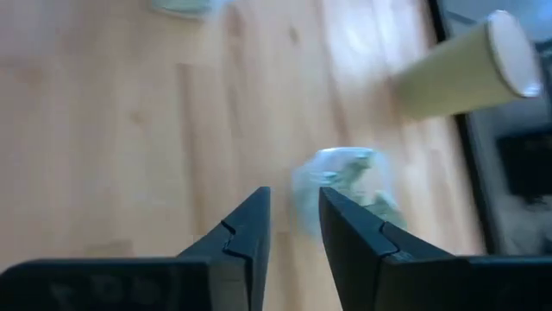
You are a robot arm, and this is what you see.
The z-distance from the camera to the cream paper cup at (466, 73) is 29.2 cm.
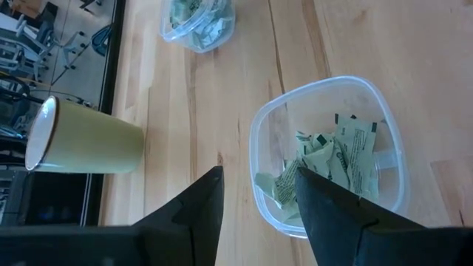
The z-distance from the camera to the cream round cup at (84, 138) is 29.2 cm.
